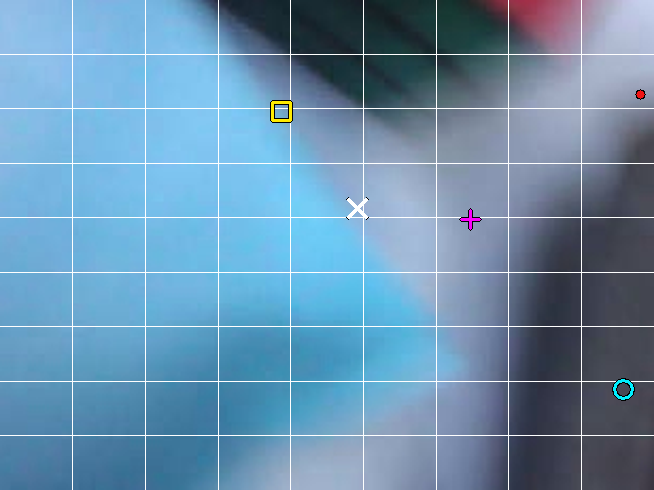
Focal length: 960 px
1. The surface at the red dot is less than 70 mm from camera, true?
no
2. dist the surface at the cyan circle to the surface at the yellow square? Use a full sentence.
The 3D distance between the surface at the cyan circle and the surface at the yellow square comes to 67 mm.
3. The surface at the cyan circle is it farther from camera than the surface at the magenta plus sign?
no
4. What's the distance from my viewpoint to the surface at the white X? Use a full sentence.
Relative to the camera, the surface at the white X sits at a depth of 155 mm.
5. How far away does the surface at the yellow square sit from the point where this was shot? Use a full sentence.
From the viewpoint of this photo, the surface at the yellow square is 153 mm away.
